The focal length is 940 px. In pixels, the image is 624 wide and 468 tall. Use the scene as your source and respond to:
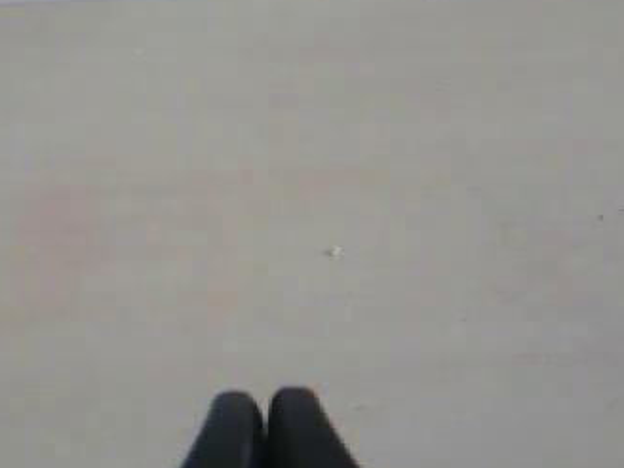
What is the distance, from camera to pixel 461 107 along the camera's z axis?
50.1 centimetres

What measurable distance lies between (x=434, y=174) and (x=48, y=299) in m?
0.189

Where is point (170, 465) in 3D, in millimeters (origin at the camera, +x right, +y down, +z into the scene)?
(-48, 78, 317)

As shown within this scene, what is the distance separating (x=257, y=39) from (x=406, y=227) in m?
0.212

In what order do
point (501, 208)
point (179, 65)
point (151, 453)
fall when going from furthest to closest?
point (179, 65) > point (501, 208) > point (151, 453)

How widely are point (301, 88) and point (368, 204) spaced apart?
0.118 metres

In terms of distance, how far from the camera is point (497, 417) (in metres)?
0.330

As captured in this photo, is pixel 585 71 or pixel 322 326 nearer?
pixel 322 326

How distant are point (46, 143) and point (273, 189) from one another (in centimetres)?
13.0

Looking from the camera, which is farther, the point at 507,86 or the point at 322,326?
the point at 507,86

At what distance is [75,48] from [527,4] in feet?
0.941

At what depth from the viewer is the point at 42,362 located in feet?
1.173

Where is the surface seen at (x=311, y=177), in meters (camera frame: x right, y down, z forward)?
(0.000, -0.027, 0.452)

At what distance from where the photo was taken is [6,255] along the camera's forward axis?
16.16 inches

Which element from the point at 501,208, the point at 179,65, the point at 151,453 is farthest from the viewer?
the point at 179,65

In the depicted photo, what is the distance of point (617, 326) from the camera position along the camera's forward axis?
36.5 cm

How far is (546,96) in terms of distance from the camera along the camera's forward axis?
1.665 feet

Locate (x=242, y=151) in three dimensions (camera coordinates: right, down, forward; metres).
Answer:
(-0.035, -0.042, 0.474)

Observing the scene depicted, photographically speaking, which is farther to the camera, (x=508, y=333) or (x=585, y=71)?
(x=585, y=71)

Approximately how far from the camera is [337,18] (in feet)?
1.955

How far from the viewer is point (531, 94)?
20.08 inches

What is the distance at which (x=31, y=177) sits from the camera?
459 millimetres

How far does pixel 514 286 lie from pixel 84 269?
0.181 meters
